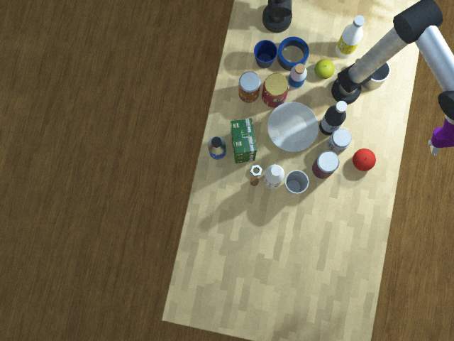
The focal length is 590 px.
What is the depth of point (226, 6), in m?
2.85
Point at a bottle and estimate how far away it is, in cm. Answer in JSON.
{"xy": [297, 76], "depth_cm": 180.7}
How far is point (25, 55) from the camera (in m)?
2.82
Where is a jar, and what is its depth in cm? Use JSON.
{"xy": [339, 141], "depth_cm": 177.4}
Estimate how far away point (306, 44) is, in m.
1.88
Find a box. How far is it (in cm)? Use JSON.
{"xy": [243, 141], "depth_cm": 172.0}
